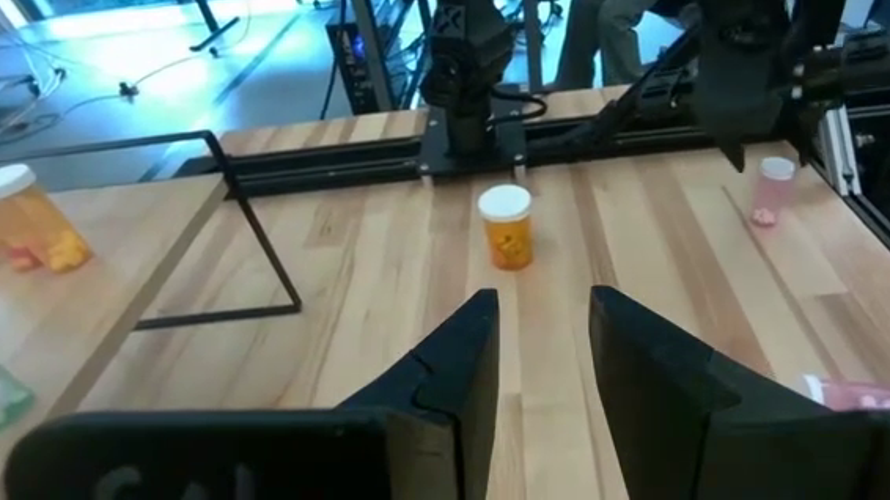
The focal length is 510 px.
For someone facing the camera, would it be right to tell them the white round cap near (x=507, y=200) is on their left compared to the pink bottle near (x=775, y=183)? no
If the pink bottle near (x=775, y=183) were shoved to the right across the picture, would it head toward the edge or the middle? the edge
